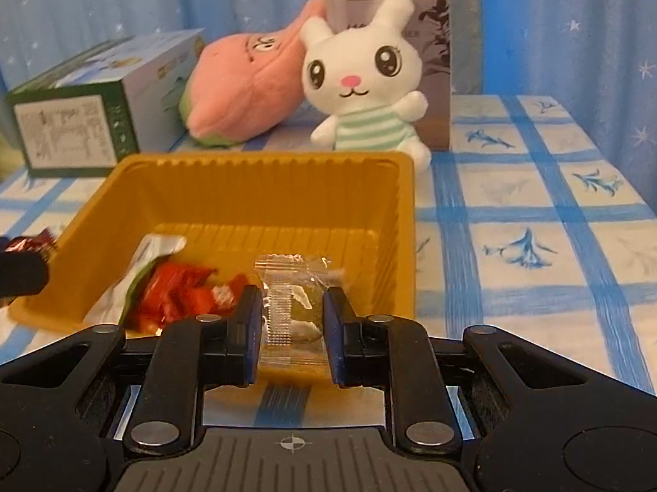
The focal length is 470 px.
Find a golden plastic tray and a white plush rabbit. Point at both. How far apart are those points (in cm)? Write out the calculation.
Golden plastic tray: pixel (238, 206), depth ≈ 42.9 cm
White plush rabbit: pixel (361, 76), depth ≈ 43.3 cm
Offset in the image plane ≈ 16.7 cm
Depth offset = 43.3 − 42.9 = 0.4 cm
Straight-line distance = √(offset in the image plane² + depth offset²) = √(16.7² + 0.4²) = 16.7 cm
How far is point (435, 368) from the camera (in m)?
0.075
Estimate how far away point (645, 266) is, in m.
0.314
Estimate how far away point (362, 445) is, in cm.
5.5
